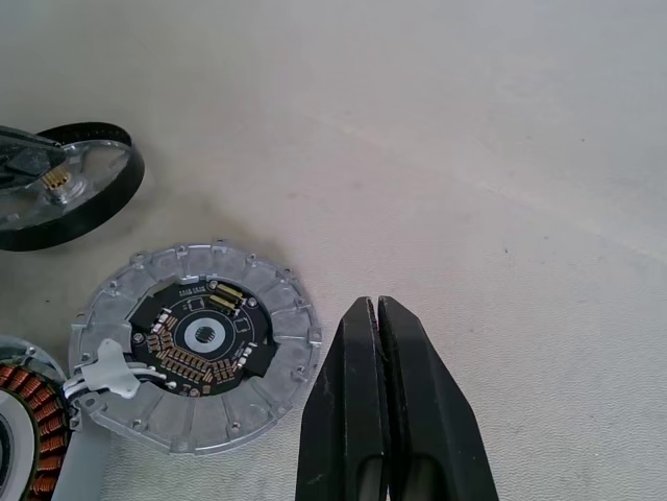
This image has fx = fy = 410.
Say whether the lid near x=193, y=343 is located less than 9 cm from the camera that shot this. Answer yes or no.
No.

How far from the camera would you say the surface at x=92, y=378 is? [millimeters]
About 138 mm.

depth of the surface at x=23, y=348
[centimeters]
About 14.8 cm.

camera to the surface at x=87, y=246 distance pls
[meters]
About 0.202 m.

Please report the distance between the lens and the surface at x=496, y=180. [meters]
About 0.218 m.

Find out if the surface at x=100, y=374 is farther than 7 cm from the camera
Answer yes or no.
Yes.

